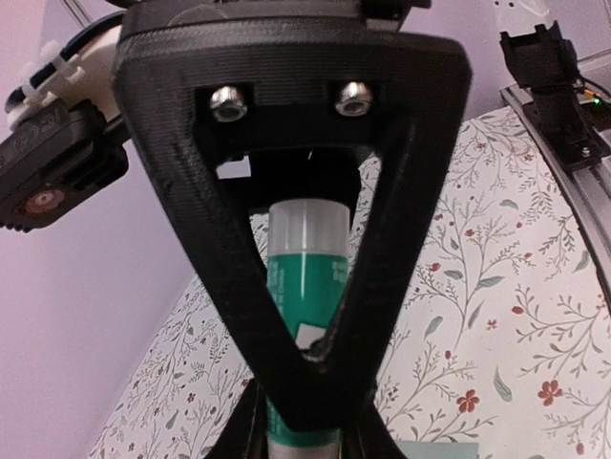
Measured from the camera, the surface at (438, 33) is 49.0cm away.
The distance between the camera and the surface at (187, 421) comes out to 35.3cm.
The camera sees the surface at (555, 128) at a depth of 32.2cm.
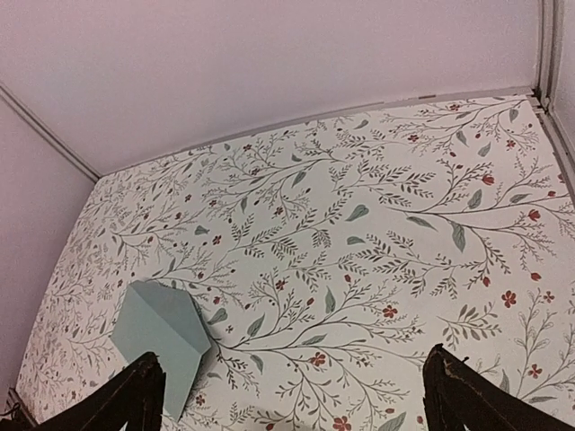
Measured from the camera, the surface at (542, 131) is 31.2cm away.
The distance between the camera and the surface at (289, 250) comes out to 39.3cm.
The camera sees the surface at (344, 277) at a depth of 33.9cm.
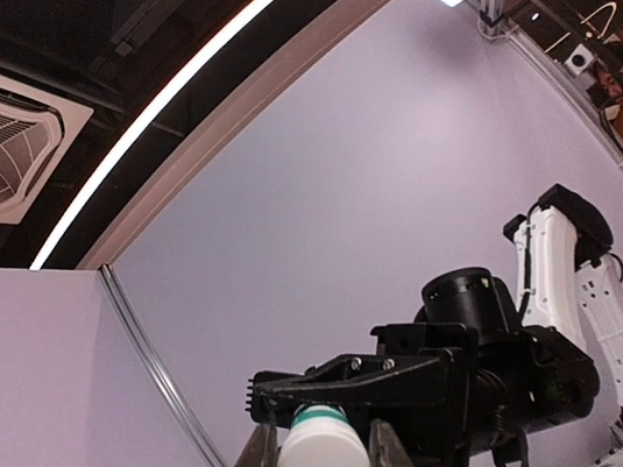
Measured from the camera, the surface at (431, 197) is 67.1cm away.
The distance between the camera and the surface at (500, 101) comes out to 63.1cm.
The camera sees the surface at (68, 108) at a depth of 170.6cm.
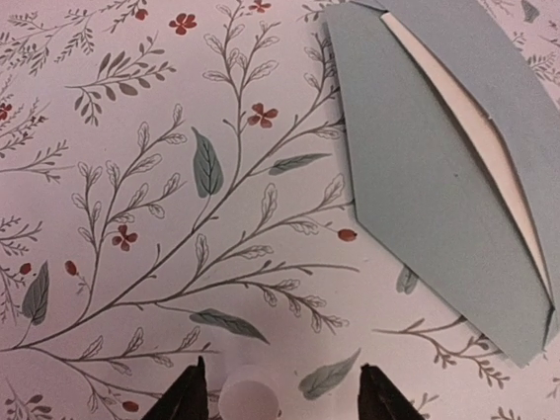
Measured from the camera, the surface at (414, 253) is 14.5cm away.
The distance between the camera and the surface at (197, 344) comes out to 13.6cm.
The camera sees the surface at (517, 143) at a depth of 14.8cm.
